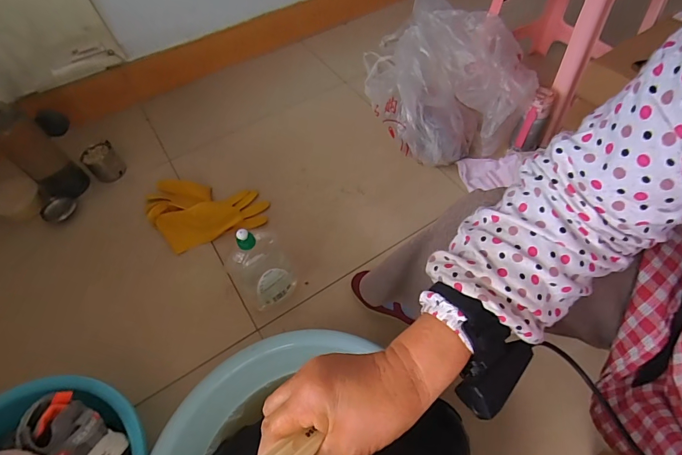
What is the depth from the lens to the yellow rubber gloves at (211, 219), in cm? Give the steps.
Opposite edges: (154, 226), (257, 191)
Real span across the line of sight ≈ 27.9 cm
Span in pixels = sqrt((257 - 154)^2 + (226 - 191)^2) = 109 px
Focal length ≈ 380 px
Depth = focal length * real span / span in pixels = 380 * 27.9 / 109 = 97.3 cm
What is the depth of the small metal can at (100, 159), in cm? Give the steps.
Opposite edges: (90, 145), (116, 181)
Real span across the line of sight ≈ 12.5 cm
Span in pixels = sqrt((116 - 90)^2 + (181 - 145)^2) = 44 px
Depth = focal length * real span / span in pixels = 380 * 12.5 / 44 = 108.0 cm
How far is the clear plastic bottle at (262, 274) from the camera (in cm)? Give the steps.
Opposite edges: (238, 229), (281, 301)
Real span across the line of sight ≈ 16.7 cm
Span in pixels = sqrt((281 - 238)^2 + (301 - 229)^2) = 84 px
Depth = focal length * real span / span in pixels = 380 * 16.7 / 84 = 75.5 cm
